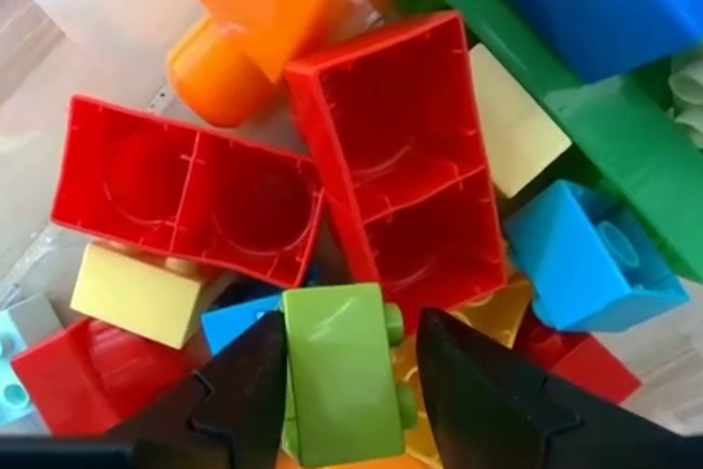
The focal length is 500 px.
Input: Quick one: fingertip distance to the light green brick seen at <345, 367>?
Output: Close to 1.6 centimetres.
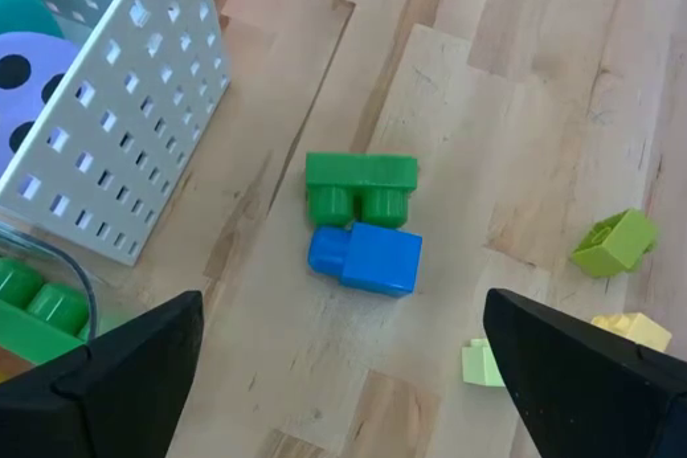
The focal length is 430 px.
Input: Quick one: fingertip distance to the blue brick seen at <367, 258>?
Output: Close to 12.2 centimetres.
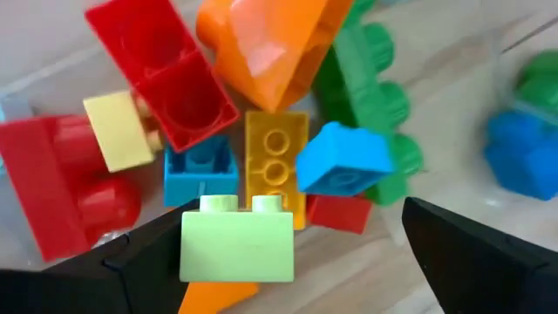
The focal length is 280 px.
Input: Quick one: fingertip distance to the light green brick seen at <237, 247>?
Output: Close to 3.7 centimetres.
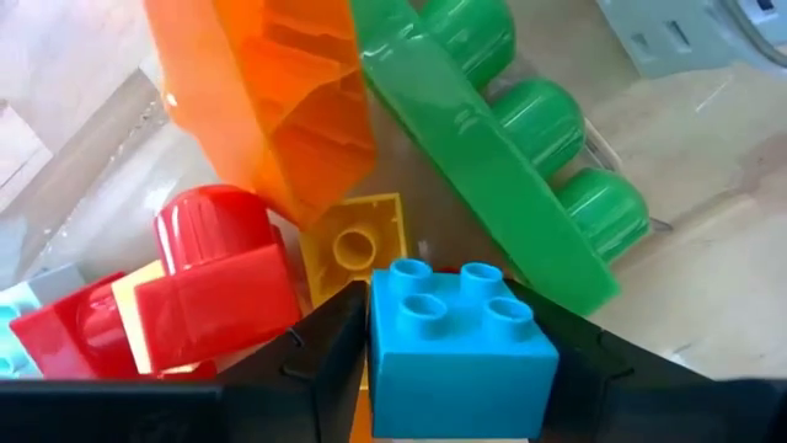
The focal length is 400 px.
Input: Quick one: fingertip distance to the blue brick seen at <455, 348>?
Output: Close to 4.0 centimetres.
